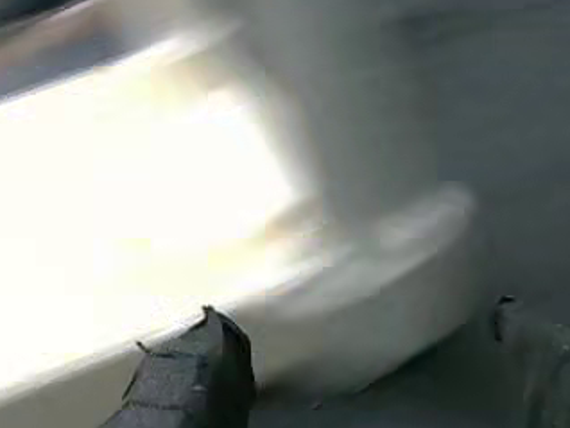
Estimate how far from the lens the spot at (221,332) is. About 9.2 cm
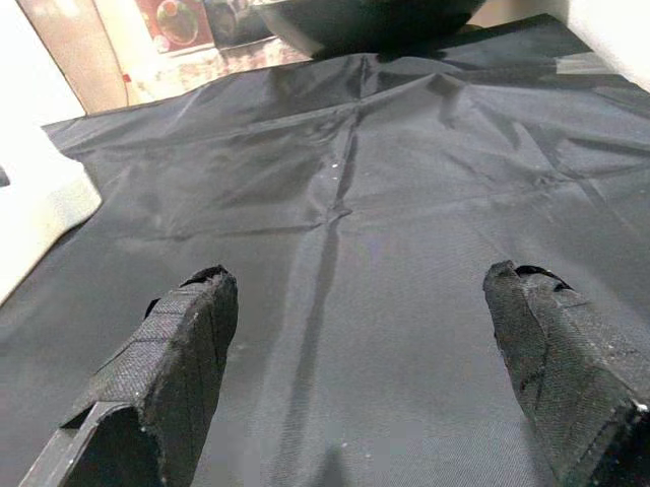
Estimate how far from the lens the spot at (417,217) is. About 24.9 cm
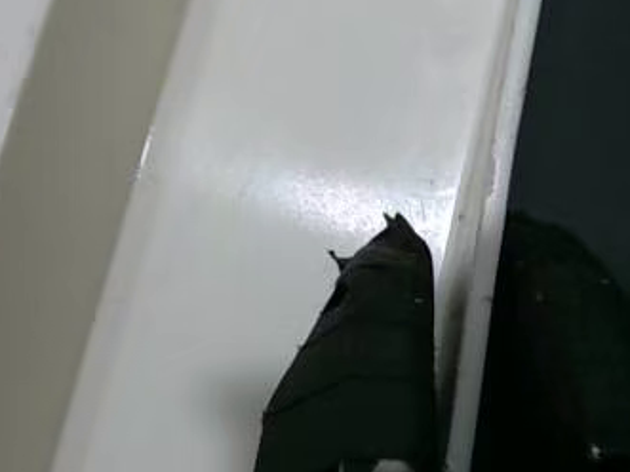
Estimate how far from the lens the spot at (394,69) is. About 12.6 cm
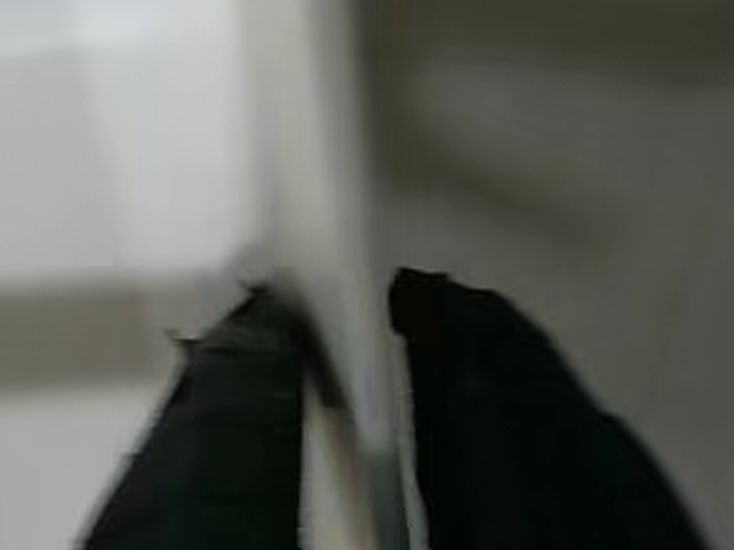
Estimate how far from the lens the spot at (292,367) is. About 8.4 cm
